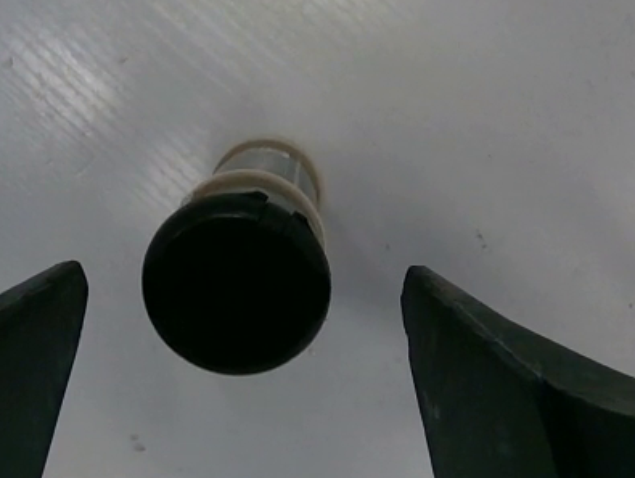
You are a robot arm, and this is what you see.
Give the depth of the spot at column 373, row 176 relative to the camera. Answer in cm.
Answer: 22.6 cm
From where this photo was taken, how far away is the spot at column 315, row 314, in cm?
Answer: 13.0 cm
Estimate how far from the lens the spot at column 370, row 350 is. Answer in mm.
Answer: 245 mm
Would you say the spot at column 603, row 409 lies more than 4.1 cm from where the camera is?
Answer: yes
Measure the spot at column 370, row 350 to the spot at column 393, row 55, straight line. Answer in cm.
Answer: 10.9 cm
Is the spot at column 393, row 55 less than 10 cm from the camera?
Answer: no
